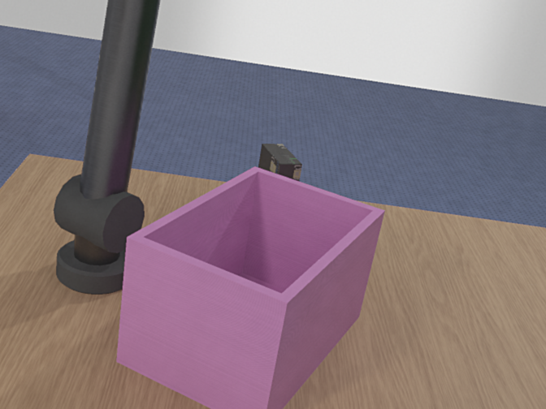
[INFO] pixel (500, 222) camera distance: 1.467 m
[INFO] pixel (261, 370) camera distance: 0.788 m
[INFO] pixel (323, 341) camera distance: 0.929 m
[INFO] pixel (406, 329) camera distance: 1.059 m
[INFO] pixel (202, 183) camera distance: 1.412 m
[INFO] pixel (247, 238) camera distance: 1.099 m
